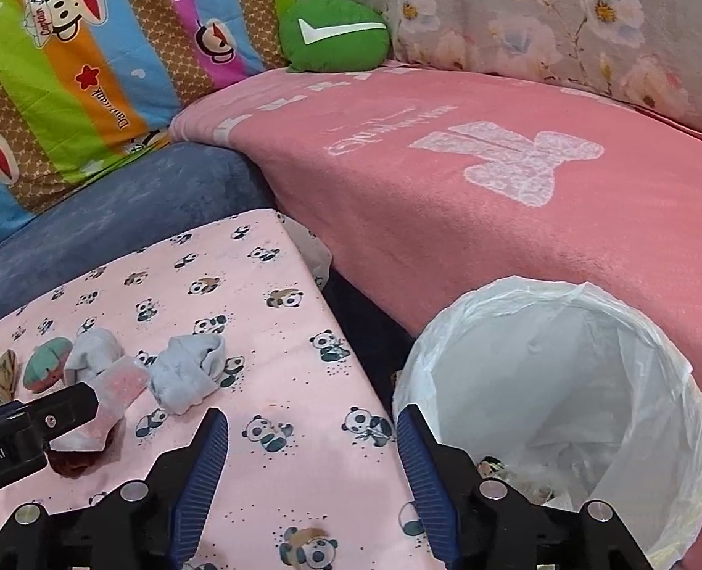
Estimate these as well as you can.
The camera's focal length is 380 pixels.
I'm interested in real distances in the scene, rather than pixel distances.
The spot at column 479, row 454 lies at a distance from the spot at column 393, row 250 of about 28.4 cm.
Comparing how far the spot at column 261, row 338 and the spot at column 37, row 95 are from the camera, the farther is the spot at column 37, row 95.
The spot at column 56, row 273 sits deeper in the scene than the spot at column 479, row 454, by 14.8 cm.
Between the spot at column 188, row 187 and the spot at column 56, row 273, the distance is 31.9 cm.
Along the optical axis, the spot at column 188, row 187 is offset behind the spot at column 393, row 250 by 20.7 cm.
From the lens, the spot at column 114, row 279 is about 44.2 cm away.
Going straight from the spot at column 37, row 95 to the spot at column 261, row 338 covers 90.9 cm.
